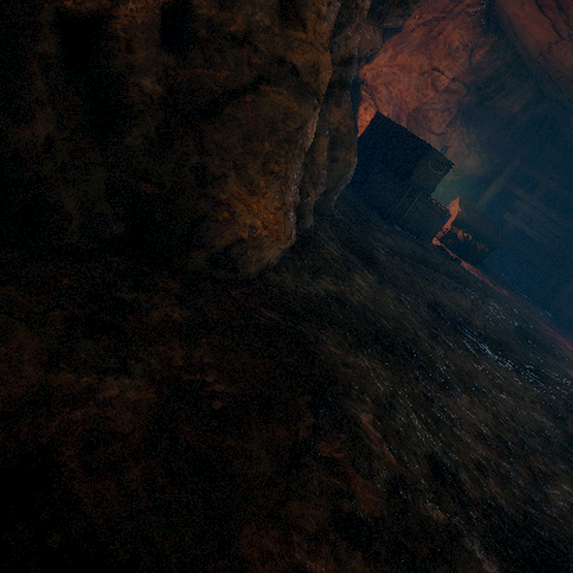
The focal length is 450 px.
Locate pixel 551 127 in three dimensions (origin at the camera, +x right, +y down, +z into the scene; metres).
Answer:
(8.05, -4.81, 12.19)

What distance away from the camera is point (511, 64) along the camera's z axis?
11.0 m

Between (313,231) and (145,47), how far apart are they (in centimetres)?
259

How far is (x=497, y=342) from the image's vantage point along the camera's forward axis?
5694 mm

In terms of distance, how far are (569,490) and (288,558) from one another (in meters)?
2.71

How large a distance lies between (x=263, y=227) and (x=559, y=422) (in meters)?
3.58

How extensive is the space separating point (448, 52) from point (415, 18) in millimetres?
1905

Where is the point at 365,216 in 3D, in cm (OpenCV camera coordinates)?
(139, -124, 754)

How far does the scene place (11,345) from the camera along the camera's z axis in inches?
59.2

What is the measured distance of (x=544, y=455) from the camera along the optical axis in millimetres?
3475

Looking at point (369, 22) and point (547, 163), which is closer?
point (369, 22)

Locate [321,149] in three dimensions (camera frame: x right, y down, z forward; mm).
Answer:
(385, -1444, 4500)

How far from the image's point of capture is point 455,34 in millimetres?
10054

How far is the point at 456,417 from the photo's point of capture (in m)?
3.06

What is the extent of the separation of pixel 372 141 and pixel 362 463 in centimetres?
900

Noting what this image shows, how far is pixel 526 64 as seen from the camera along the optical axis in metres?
11.0

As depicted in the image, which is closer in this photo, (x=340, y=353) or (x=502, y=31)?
(x=340, y=353)

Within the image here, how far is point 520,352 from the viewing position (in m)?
5.96

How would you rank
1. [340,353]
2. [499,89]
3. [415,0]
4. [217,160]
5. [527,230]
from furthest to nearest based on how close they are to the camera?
[527,230]
[499,89]
[415,0]
[340,353]
[217,160]

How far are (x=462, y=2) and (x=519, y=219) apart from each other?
278 inches

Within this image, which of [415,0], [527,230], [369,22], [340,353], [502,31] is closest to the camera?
[340,353]

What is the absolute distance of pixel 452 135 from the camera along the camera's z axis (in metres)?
13.0

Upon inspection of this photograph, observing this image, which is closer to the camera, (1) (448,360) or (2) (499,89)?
(1) (448,360)
